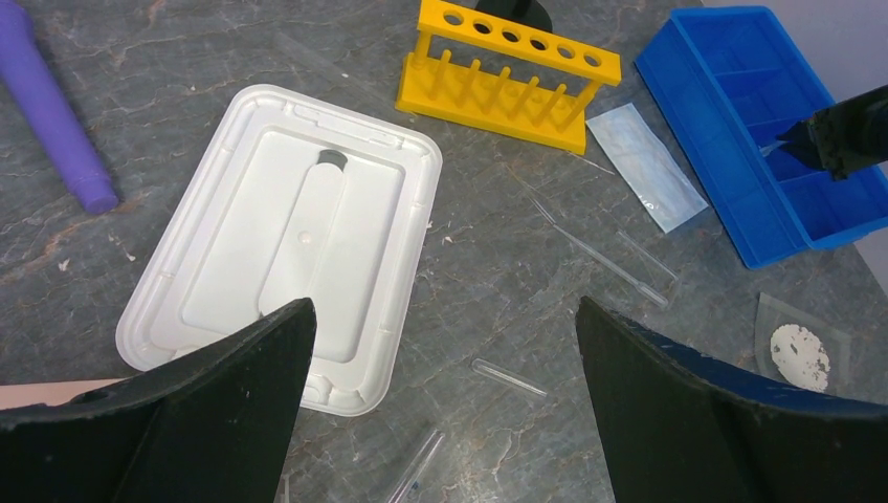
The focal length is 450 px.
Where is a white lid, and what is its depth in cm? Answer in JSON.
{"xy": [294, 227], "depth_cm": 42.9}
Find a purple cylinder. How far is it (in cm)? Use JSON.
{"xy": [35, 91], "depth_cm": 38.5}
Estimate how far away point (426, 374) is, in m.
0.415
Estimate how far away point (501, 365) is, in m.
0.436
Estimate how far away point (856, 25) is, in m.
0.621
